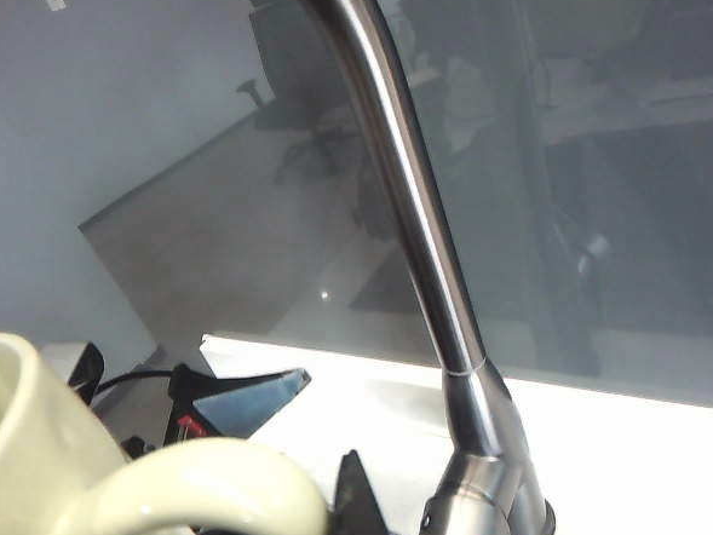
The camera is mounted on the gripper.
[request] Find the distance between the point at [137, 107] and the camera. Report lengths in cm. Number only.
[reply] 42.0
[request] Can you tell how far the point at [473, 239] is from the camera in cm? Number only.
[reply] 33.6
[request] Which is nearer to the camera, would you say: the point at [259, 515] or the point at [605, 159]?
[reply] point at [259, 515]
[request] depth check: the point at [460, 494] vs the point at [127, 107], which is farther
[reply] point at [127, 107]
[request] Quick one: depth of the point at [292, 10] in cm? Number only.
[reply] 30.7
